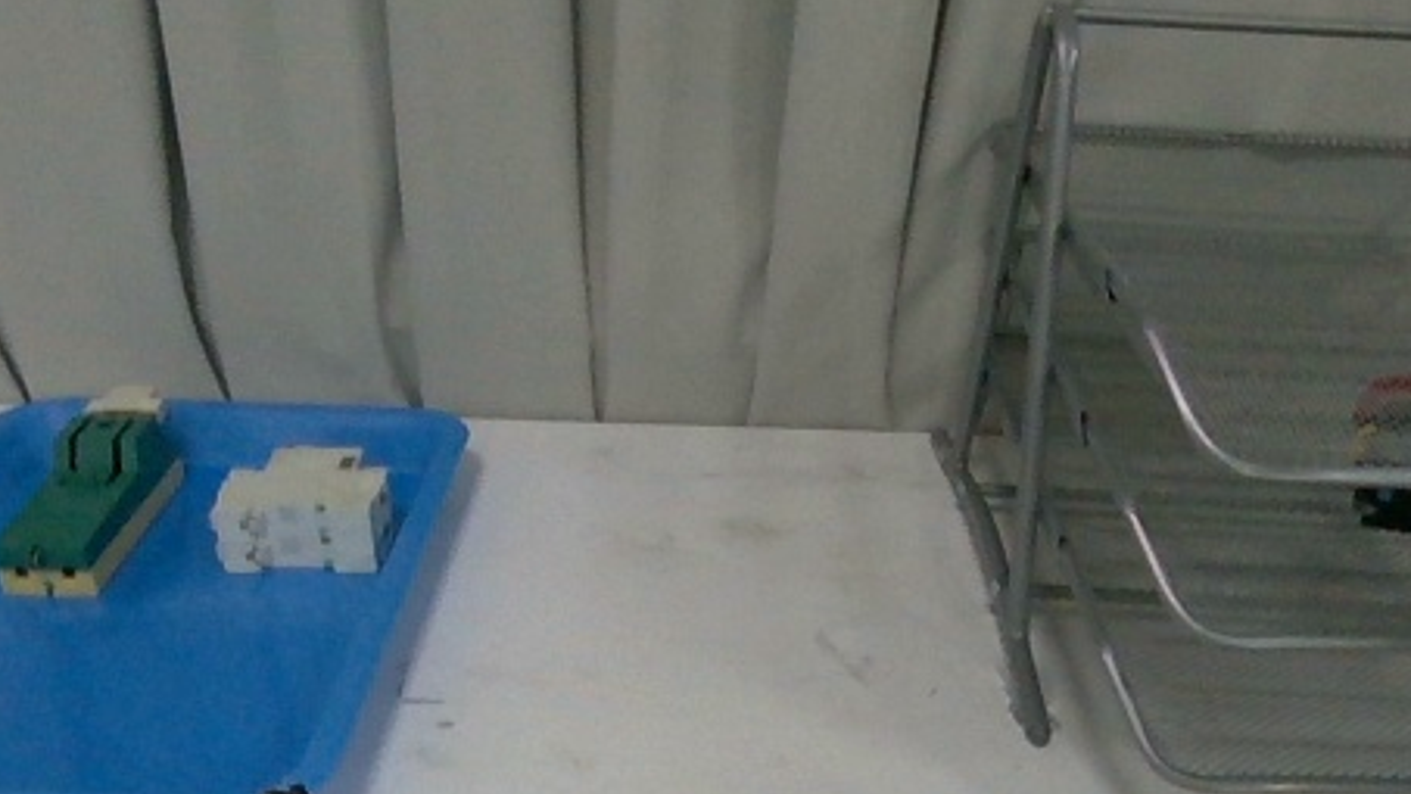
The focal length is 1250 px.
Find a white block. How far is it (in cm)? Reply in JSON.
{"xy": [297, 515], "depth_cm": 59.4}
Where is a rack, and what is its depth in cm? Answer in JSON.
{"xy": [1038, 400], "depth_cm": 52.3}
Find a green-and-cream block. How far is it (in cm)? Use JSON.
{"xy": [88, 509], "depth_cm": 60.4}
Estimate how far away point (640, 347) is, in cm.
70.9
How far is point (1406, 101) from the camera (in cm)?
62.9
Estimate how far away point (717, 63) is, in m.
0.62
